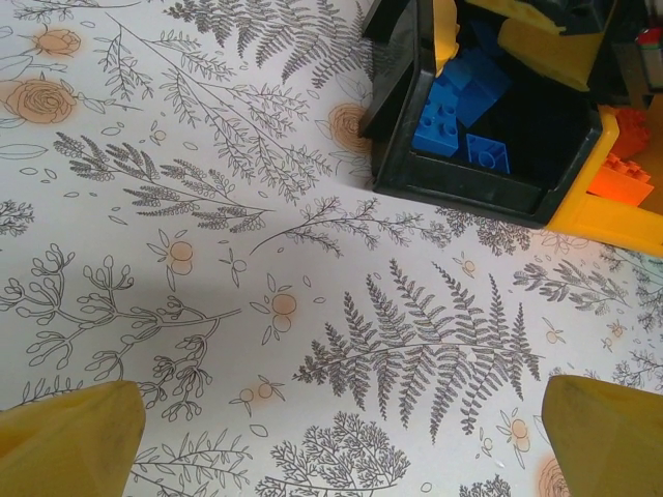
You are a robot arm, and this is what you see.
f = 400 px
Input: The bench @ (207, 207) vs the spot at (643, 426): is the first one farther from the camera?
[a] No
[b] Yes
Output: [b] Yes
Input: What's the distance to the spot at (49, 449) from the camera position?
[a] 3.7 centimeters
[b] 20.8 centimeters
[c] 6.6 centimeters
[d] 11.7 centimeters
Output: [c] 6.6 centimeters
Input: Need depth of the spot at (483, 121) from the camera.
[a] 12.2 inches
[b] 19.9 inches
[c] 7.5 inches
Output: [a] 12.2 inches
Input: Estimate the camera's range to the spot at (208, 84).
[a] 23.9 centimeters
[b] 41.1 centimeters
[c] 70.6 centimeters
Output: [a] 23.9 centimeters
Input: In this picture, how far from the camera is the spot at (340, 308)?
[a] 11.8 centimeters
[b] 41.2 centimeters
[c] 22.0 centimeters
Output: [c] 22.0 centimeters
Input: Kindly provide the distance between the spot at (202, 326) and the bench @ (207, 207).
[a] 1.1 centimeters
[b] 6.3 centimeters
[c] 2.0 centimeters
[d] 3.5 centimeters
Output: [b] 6.3 centimeters
